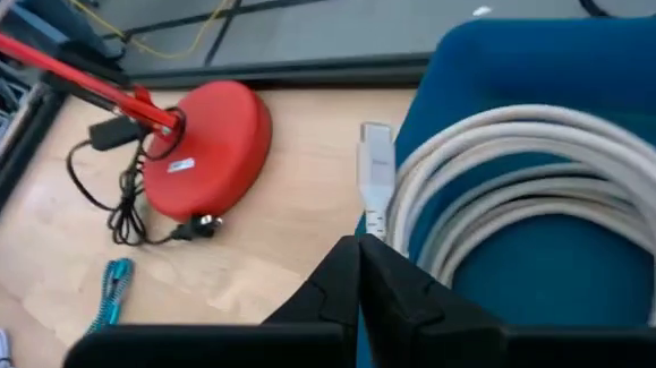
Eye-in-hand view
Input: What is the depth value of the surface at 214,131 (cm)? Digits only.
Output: 33.3
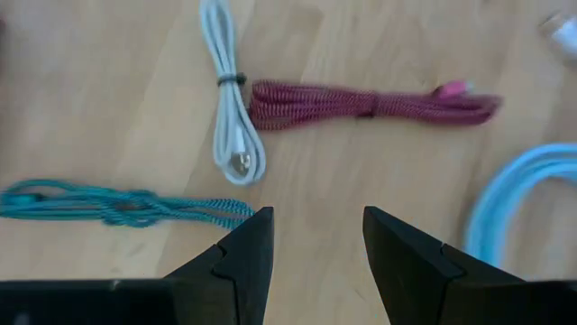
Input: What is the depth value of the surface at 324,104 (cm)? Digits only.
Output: 19.5
